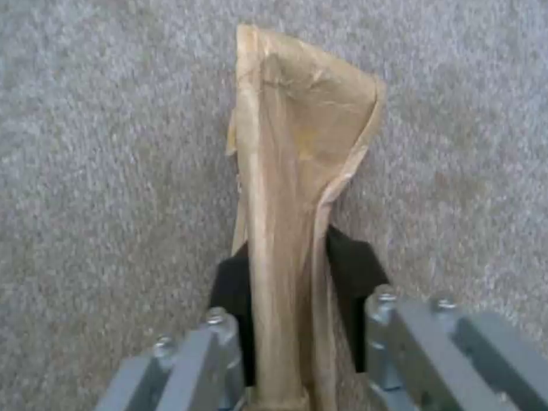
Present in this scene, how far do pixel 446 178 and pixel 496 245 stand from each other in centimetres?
3.7

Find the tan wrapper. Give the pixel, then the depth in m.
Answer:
[299,171], 0.125 m

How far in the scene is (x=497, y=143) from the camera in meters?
0.163

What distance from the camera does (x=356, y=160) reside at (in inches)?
5.22

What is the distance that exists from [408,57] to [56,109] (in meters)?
0.186

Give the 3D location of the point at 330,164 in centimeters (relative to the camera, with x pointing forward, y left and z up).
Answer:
(13.2, -2.6, 1.4)

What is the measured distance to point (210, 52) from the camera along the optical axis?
0.150 meters

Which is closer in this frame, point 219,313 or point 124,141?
point 219,313

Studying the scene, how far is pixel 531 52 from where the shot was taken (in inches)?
7.10

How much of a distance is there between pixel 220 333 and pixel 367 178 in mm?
100

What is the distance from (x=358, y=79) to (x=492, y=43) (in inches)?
4.61

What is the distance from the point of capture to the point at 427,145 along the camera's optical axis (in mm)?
157

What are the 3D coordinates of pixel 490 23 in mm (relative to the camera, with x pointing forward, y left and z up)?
(181, -139, 88)

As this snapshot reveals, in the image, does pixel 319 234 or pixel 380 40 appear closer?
pixel 319 234

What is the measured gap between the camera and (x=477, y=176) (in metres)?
0.157

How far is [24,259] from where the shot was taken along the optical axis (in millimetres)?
120

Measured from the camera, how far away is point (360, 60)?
162mm

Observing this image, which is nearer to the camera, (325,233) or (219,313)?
(219,313)
